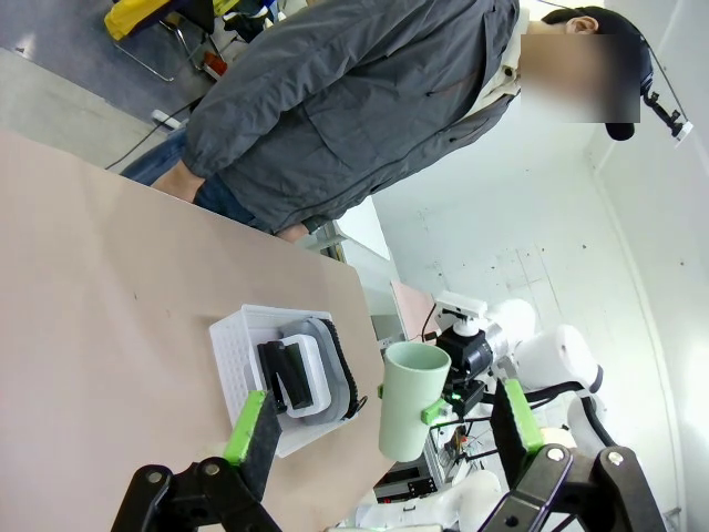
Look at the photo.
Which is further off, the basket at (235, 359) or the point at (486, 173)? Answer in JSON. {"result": "point at (486, 173)"}
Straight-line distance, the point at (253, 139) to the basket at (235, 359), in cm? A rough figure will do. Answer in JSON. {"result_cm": 32}
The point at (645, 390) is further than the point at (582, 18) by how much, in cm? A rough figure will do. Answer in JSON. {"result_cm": 266}
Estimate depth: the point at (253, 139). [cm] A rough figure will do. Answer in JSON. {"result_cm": 55}
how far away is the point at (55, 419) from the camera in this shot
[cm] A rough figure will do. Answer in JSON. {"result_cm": 30}
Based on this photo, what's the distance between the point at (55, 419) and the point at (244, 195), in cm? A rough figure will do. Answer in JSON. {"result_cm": 54}
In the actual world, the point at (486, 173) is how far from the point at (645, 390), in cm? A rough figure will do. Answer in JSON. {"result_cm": 274}
